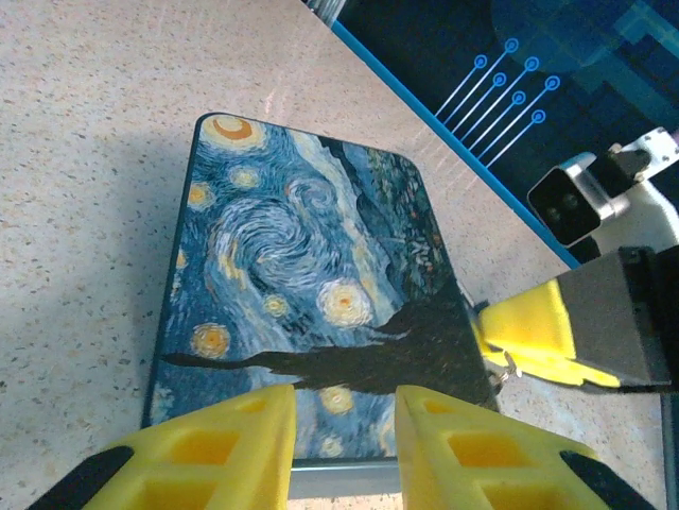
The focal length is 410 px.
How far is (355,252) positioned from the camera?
7.56 inches

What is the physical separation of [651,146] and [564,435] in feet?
0.76

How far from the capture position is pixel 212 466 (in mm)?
61

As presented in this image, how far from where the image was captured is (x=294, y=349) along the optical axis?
0.502ft

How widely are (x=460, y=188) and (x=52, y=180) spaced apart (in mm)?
416

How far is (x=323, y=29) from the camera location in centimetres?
58.7

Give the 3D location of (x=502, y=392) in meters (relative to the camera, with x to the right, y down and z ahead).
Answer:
(0.127, 0.107, 0.319)

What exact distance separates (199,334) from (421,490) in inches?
3.86

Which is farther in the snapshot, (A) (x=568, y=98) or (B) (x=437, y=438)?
(A) (x=568, y=98)

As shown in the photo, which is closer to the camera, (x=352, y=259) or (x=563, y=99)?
(x=352, y=259)

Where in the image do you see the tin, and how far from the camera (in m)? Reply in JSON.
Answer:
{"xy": [309, 267], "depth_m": 0.178}

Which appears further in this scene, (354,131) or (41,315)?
(354,131)

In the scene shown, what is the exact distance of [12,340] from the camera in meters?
0.17

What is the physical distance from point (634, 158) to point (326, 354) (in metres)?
0.19

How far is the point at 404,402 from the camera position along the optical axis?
0.08 meters

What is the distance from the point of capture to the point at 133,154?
0.887 feet

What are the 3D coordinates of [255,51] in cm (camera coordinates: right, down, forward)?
(-9.1, -21.9, 44.3)

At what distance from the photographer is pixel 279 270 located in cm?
17.2
